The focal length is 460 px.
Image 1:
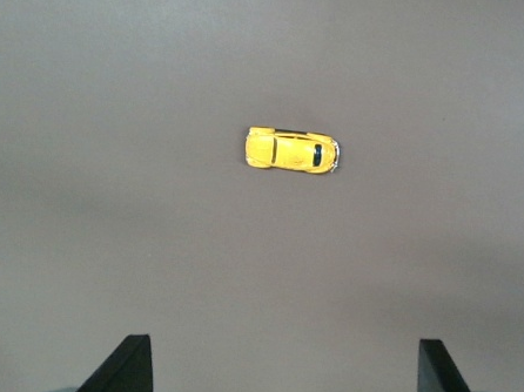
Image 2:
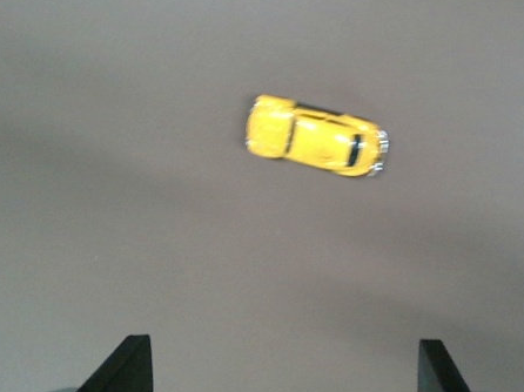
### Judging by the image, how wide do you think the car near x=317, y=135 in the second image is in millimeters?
44 mm.

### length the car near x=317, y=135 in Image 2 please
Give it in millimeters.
113 mm.

